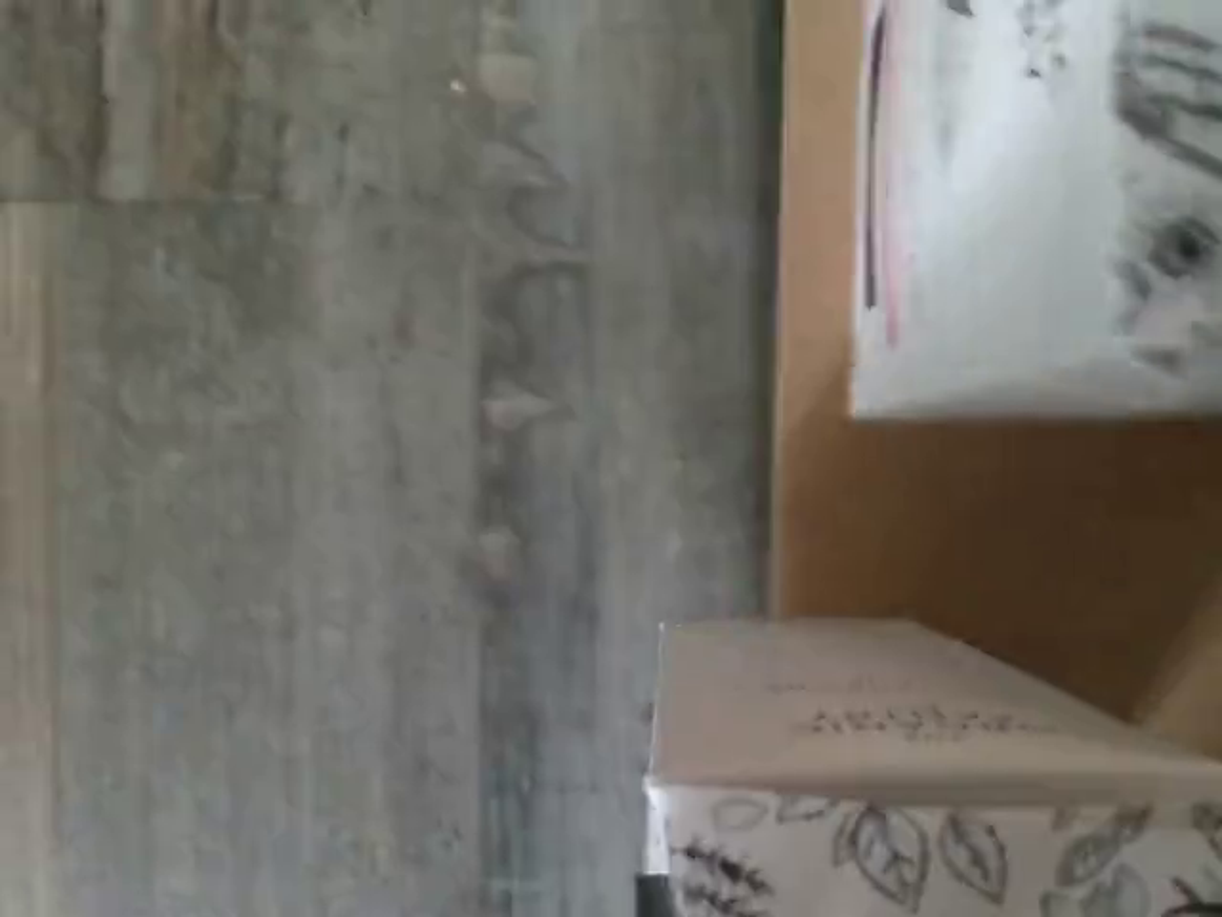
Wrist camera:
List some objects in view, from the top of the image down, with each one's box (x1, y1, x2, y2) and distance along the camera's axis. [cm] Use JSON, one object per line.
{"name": "white printed package", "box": [852, 0, 1222, 418], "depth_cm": 15.9}
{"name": "cardboard box", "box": [773, 0, 1222, 714], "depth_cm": 31.7}

